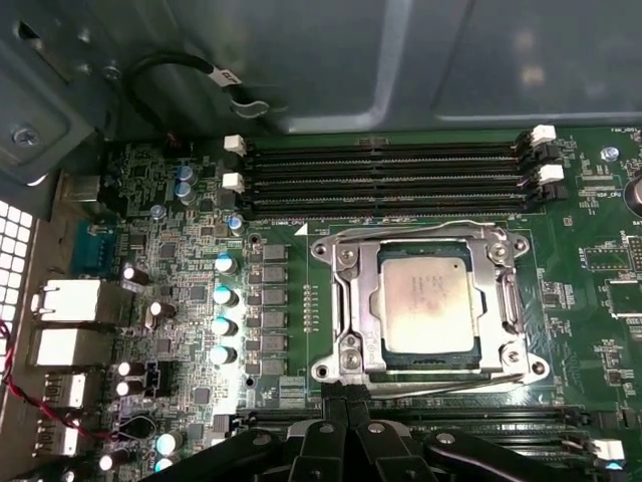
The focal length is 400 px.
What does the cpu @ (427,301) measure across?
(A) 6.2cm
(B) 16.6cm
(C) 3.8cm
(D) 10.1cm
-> (C)
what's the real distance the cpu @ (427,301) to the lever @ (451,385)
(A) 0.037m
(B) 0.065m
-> (A)
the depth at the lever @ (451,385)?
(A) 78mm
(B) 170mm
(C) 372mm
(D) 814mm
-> (B)
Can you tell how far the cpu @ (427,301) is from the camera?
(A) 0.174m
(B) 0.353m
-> (A)
